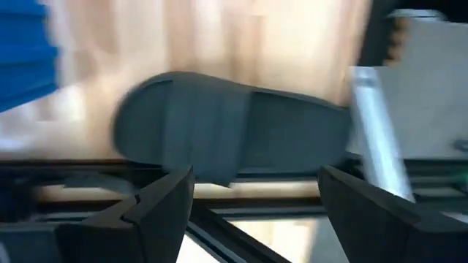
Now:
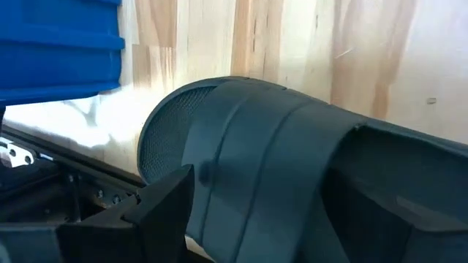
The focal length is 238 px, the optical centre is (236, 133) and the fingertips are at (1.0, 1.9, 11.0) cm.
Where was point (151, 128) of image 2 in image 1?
[124, 116]
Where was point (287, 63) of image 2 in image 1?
[203, 58]
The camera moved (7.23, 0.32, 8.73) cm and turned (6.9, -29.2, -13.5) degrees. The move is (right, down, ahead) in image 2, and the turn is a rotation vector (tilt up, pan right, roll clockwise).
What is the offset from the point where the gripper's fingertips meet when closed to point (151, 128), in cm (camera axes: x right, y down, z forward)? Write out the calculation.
Match in image 1: (124, 116)
Lens distortion: small
Without the rotation = (124, 116) rotated by (-6.9, 29.2, 13.5) degrees = (255, 136)
Disparity in x = 255 - 151 = 104 px
Pixels from centre = 255 - 236 = 19 px
Depth = (focal length * move right - pixels from centre * move ahead) / disparity = (238 * 7.23 - 19 * 8.73) / 104 = (1720.74 - 165.87) / 104 = 1554.87 / 104 = 15.0 cm
Right of the camera = (x - centre x) * depth / focal length = (151 - 236) * 15.0 / 238 = -5.4 cm
Down from the camera = (y - centre y) * depth / focal length = (128 - 133) * 15.0 / 238 = -0.3 cm
From the fingertips = (right, down, depth) - fingertips = (-5.4, -0.3, 15.0) - (1.0, 1.9, 11.0) = (-6.4, -2.2, 4.0) cm
Between the fingers? no
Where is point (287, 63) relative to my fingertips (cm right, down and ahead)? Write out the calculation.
Match in image 1: (203, 58)
Lens distortion: small
Without the rotation = (203, 58) rotated by (-6.9, 29.2, 13.5) degrees = (344, 93)
Disparity in x = 344 - 287 = 57 px
Pixels from centre = 344 - 236 = 108 px
Depth = (focal length * move right - pixels from centre * move ahead) / disparity = (238 * 7.23 - 108 * 8.73) / 57 = (1720.74 - 942.84) / 57 = 777.9 / 57 = 13.6 cm
Right of the camera = (x - centre x) * depth / focal length = (287 - 236) * 13.6 / 238 = 2.9 cm
Down from the camera = (y - centre y) * depth / focal length = (63 - 133) * 13.6 / 238 = -4.0 cm
From the fingertips = (right, down, depth) - fingertips = (2.9, -4.0, 13.6) - (1.0, 1.9, 11.0) = (1.9, -5.9, 2.6) cm
Between the fingers? no
